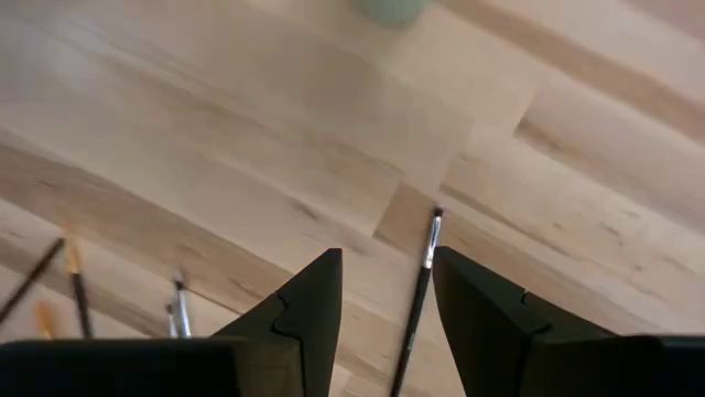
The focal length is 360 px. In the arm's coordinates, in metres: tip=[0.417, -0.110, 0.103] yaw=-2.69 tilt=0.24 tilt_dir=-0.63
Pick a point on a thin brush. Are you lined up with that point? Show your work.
Thin brush: at (40, 268)
Where the gripper would land: (396, 202)
Gap right in the picture ≈ -0.234 m
Gap up in the picture ≈ -0.047 m
Picture right, in the arm's axes = (cos(yaw), sin(yaw)) = (cos(-2.69), sin(-2.69)) = (-0.900, -0.436)
Picture up, in the arm's axes = (-sin(yaw), cos(yaw)) = (0.436, -0.900)
Move = gap right · picture right + gap up · picture up = -0.234 · (-0.900, -0.436) + (-0.047) · (0.436, -0.900) = (0.190, 0.144) m
Goal = tip + move = (0.417, -0.110) + (0.190, 0.144) = (0.607, 0.034) m
Length of the move = √(0.190² + 0.144²) = 0.238 m
Lined up (within 0.02 m)? 0.238 ≥ 0.02, so no
